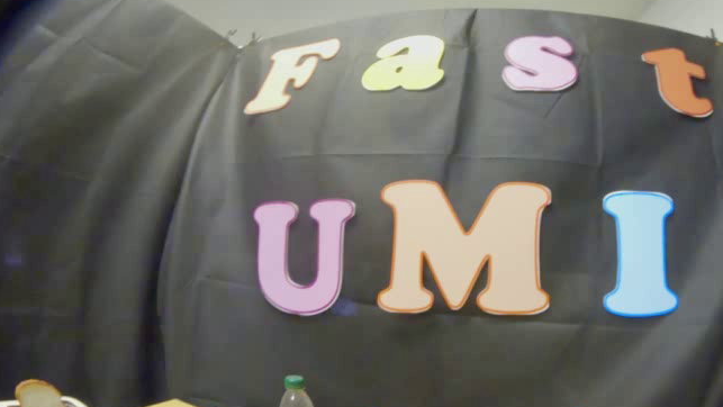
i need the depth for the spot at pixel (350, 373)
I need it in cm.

74

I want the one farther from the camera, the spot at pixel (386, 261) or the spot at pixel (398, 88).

spot at pixel (398, 88)

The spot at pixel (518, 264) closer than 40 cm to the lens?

no

